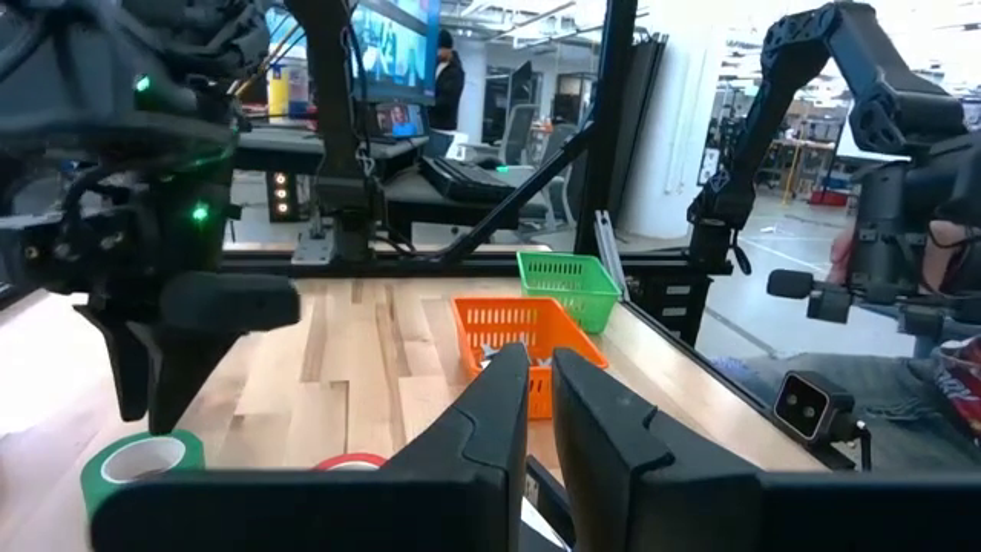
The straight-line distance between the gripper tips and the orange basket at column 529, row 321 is 42 cm.
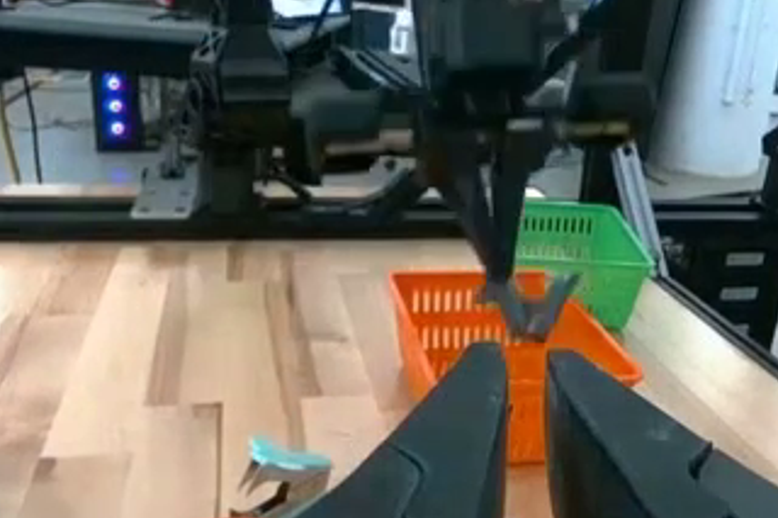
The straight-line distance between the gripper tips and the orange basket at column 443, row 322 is 41 cm.
